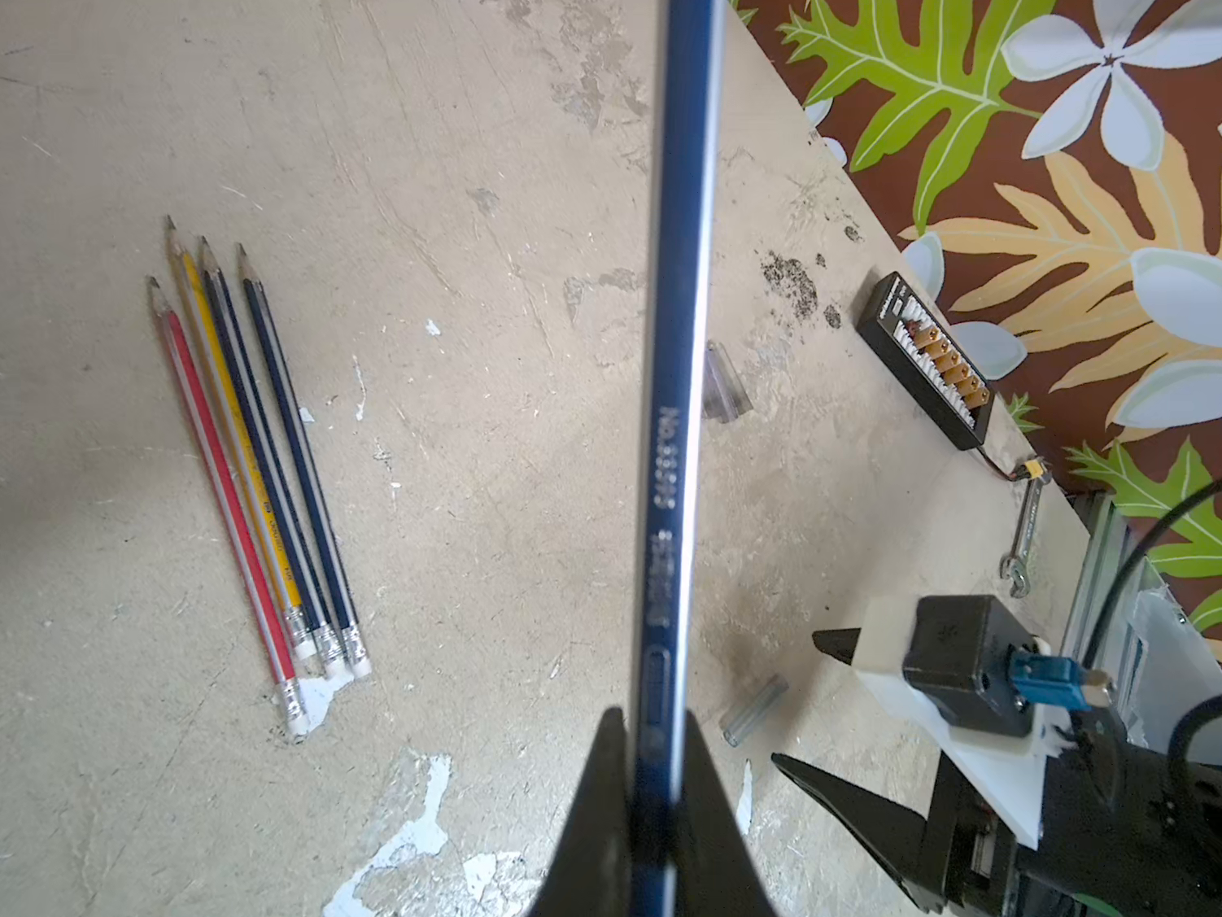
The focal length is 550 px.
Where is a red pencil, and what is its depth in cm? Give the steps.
Location: (174, 335)
Edge pixels: (159, 285), (302, 735)
Size in the image = sqrt((302 - 159)**2 + (735 - 285)**2) = 472 px
Physical size ~ 18.4 cm
Distance from the camera = focal length * physical size / size in the image = 550 * 18.4 / 472 = 21.4 cm
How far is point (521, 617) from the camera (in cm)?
26.5
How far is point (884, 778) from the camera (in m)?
0.341
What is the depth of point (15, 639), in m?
0.185
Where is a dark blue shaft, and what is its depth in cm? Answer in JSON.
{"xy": [668, 596], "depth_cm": 6.3}
